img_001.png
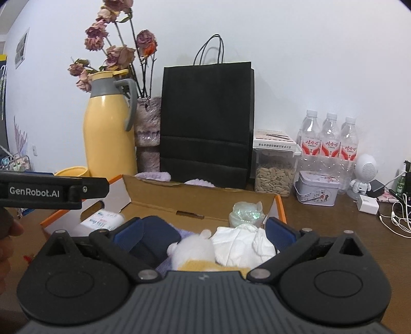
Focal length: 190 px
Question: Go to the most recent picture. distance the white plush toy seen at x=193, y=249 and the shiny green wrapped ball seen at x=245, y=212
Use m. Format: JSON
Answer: {"value_m": 0.118}

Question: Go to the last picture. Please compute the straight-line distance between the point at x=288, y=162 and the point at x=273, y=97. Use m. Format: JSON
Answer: {"value_m": 0.206}

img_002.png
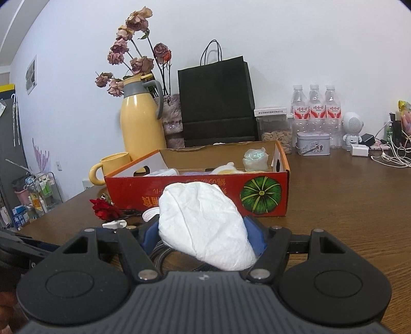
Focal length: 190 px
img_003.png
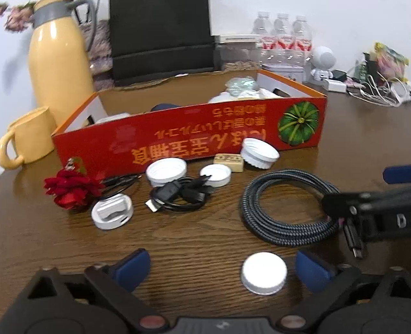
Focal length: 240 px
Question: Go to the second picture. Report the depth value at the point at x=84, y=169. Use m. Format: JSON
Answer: {"value_m": 1.179}

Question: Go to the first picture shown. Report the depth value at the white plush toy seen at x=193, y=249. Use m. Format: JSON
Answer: {"value_m": 0.219}

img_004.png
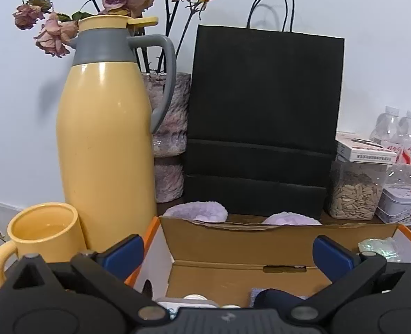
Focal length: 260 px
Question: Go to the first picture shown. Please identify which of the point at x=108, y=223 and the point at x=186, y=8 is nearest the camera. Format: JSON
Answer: {"value": "point at x=108, y=223"}

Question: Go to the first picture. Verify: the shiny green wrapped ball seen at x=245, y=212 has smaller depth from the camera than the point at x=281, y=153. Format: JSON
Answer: {"value": true}

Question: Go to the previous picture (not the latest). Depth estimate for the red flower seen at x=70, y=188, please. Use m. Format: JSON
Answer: {"value_m": 0.203}

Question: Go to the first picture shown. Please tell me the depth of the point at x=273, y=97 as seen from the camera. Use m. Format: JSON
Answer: {"value_m": 0.499}

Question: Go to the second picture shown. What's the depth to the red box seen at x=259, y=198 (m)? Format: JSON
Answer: {"value_m": 0.260}

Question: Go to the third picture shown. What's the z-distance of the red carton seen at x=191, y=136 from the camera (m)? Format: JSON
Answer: {"value_m": 0.258}

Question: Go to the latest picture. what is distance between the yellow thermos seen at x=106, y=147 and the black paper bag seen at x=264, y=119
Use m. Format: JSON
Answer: {"value_m": 0.253}

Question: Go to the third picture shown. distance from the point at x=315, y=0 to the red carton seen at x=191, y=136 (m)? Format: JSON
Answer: {"value_m": 0.711}

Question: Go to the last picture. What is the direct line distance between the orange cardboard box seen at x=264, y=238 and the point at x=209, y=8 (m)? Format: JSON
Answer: {"value_m": 0.453}

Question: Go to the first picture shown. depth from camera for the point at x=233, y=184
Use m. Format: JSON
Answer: {"value_m": 0.495}

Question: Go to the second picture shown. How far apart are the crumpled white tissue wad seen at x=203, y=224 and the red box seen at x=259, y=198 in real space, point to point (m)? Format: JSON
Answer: {"value_m": 0.157}

